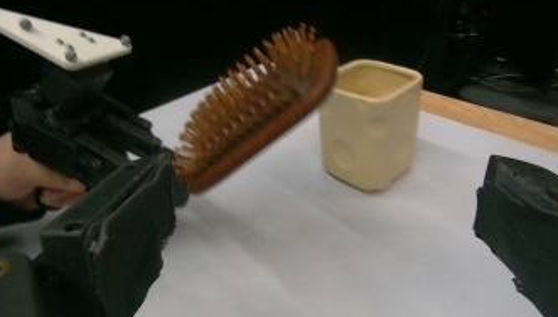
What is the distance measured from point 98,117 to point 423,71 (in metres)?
1.658

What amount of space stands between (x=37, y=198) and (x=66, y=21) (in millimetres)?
928

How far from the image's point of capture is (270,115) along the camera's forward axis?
7.89 inches

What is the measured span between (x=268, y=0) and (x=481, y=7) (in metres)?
1.075

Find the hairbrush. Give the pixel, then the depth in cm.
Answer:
(257, 117), 20.2 cm

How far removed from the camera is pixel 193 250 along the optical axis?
34.2cm

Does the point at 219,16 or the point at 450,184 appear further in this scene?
the point at 219,16

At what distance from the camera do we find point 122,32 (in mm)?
1137

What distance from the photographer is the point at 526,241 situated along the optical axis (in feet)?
0.252

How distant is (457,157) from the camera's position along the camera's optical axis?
0.409 metres

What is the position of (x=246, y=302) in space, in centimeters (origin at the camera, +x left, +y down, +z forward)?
(2.5, 11.4, 29.1)

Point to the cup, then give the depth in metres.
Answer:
(370, 123), 0.324 metres

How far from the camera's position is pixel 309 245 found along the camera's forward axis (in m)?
0.331

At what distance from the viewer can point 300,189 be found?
0.394 m

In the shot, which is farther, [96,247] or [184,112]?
[184,112]

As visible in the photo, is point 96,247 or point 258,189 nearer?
point 96,247

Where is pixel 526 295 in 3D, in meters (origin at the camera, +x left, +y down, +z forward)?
(-0.054, 0.030, 0.078)

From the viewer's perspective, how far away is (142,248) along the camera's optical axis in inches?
3.08

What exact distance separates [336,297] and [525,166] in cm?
23.1
